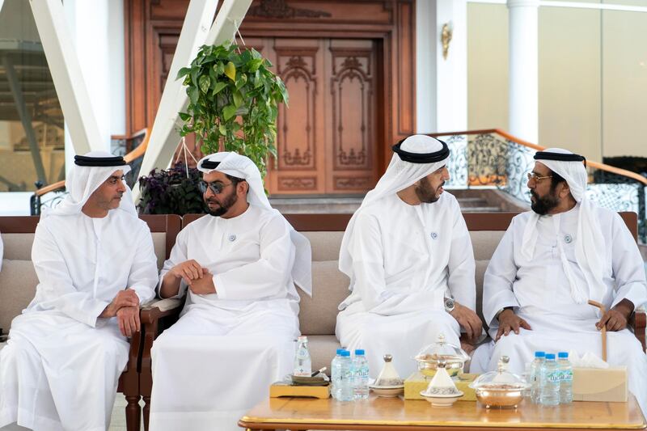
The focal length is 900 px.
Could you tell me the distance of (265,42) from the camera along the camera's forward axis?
39.6 feet

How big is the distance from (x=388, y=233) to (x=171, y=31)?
798 centimetres

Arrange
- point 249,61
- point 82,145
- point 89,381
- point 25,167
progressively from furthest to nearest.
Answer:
point 25,167, point 82,145, point 249,61, point 89,381

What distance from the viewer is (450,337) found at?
401cm

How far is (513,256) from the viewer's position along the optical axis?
4.51 m

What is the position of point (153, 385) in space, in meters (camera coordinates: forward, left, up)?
(3.95, 0.74, -0.74)

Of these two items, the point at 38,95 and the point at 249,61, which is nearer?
the point at 249,61

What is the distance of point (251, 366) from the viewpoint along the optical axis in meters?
3.96

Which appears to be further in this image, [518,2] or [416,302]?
[518,2]

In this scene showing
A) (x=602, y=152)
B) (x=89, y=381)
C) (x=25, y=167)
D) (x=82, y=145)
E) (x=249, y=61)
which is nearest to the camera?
(x=89, y=381)

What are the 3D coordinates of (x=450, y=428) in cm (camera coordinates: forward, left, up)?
(279, -39, -66)

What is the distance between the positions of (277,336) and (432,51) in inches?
348

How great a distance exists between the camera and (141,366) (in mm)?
4047

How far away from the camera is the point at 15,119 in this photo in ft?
35.0

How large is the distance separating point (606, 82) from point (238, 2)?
372 inches

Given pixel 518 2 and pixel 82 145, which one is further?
pixel 518 2

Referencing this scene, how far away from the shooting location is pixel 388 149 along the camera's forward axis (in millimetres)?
12016

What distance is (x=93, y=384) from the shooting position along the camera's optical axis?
3.93m

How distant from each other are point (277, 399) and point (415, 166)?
5.31 feet

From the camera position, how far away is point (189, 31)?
6.59 m

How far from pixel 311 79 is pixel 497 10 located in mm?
3170

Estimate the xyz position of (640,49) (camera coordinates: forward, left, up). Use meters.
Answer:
(14.20, -4.98, 2.60)

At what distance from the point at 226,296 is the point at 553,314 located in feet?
5.13
